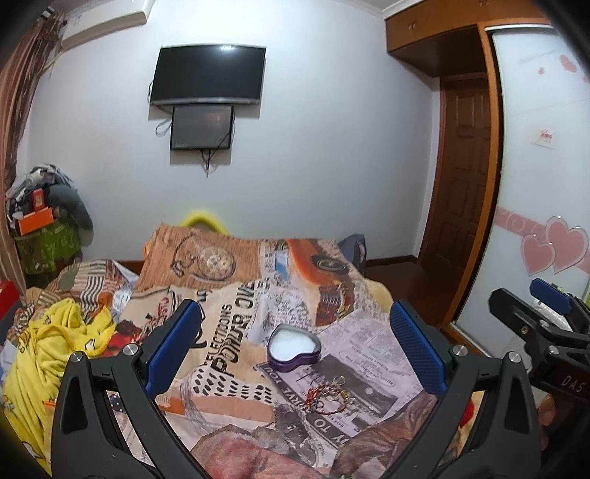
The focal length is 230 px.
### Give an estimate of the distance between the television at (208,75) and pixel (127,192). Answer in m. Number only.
0.932

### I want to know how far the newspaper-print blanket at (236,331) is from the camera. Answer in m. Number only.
0.404

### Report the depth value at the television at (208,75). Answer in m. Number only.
1.066

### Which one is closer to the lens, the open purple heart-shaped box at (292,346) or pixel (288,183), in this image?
open purple heart-shaped box at (292,346)

